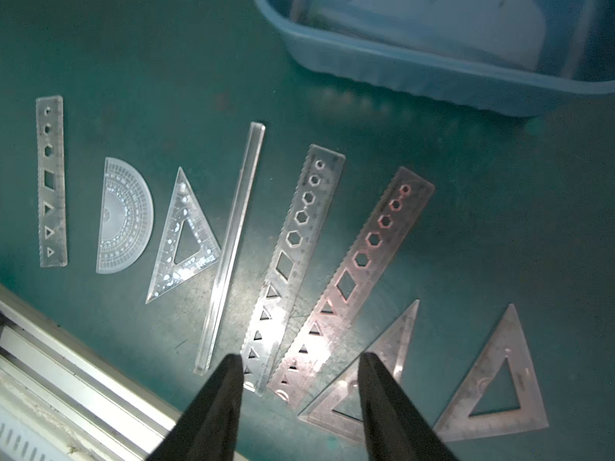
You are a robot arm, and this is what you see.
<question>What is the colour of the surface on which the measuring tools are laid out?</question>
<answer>The measuring tools are laid out on a dark green surface.</answer>
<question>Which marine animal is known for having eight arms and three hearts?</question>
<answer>The octopus</answer>
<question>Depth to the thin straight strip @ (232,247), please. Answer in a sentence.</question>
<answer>I'd estimate 23.4 centimetres.</answer>
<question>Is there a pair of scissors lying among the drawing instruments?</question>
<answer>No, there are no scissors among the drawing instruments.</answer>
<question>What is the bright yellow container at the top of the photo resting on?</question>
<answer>The container at the top is blue rather than yellow, and it rests on a dark green surface.</answer>
